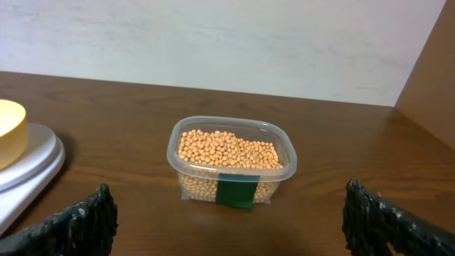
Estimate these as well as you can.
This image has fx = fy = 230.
The forward distance from the fingertips along the approach axis to the dark green label is 14.6 cm.
The forward distance from the fingertips along the approach axis to the yellow scoop is 16.8 cm.
To bring the tool in line with the dark green label, nudge it right.
In the left-right direction, the yellow scoop is displaced from the claw by 24.6 cm left.
